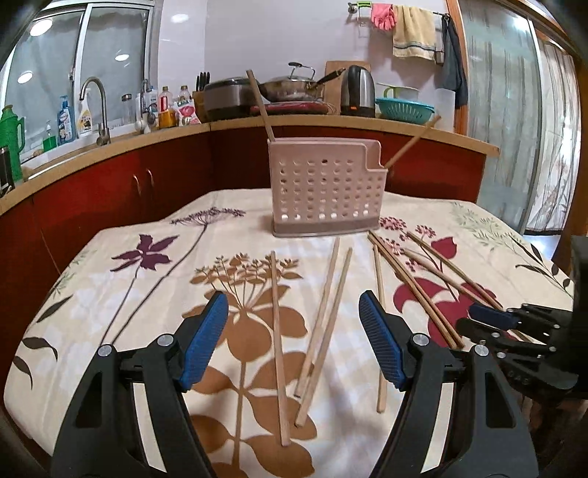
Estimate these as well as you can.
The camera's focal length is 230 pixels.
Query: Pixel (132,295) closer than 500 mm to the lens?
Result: yes
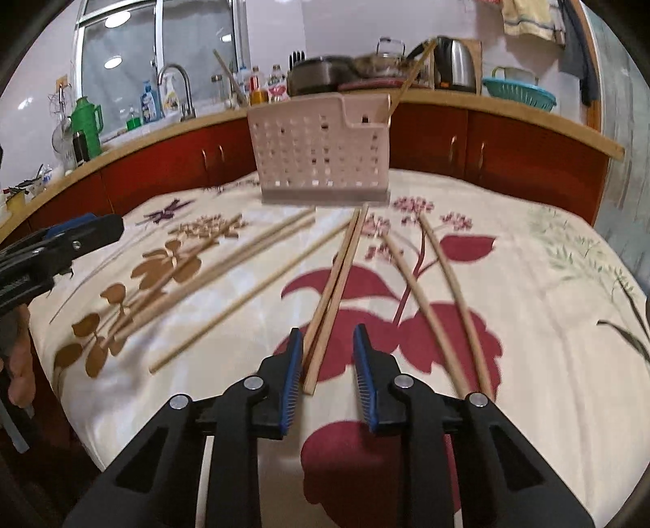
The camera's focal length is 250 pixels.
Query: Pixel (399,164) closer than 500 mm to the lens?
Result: no
